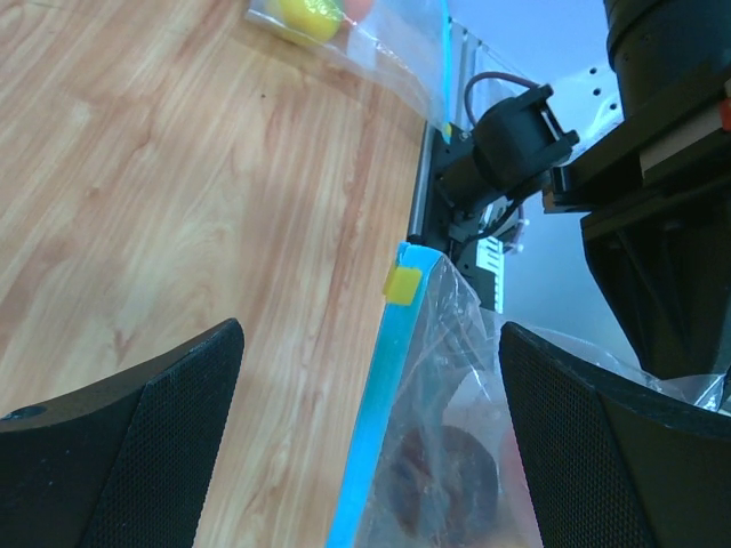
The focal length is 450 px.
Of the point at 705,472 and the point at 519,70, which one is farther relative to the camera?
the point at 519,70

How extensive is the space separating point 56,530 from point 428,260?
0.162 metres

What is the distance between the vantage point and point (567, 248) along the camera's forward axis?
610mm

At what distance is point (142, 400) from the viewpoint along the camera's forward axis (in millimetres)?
87

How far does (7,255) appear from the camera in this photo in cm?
27.3

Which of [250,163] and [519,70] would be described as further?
[519,70]

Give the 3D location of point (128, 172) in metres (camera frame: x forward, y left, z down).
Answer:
(0.329, 0.182, -0.078)

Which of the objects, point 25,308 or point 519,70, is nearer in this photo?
point 25,308

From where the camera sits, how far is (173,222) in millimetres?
335

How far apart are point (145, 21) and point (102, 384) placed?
39.9cm

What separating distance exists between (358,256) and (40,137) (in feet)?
0.841

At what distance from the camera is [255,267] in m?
0.360

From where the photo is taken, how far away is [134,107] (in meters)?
0.348

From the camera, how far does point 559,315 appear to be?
55.0 cm

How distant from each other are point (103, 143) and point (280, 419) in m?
0.243

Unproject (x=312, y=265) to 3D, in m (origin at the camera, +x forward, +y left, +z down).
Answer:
(0.389, 0.053, -0.010)

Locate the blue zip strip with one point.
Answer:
(376,434)

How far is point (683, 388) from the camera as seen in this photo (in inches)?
5.85
